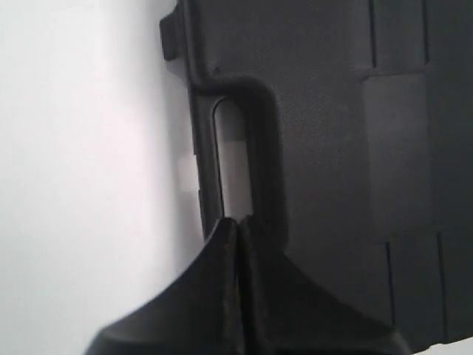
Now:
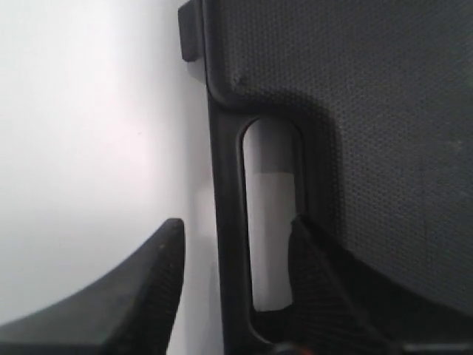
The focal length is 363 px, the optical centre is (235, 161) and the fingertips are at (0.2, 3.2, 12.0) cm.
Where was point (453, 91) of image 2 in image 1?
[343, 72]
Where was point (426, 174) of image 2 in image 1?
[328, 127]
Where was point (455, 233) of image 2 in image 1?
[346, 162]
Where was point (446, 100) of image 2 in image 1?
[338, 79]
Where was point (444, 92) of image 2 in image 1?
[337, 73]
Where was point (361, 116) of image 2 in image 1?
[289, 91]
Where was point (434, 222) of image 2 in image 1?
[333, 156]
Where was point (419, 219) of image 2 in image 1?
[325, 155]
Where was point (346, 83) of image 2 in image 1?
[281, 68]
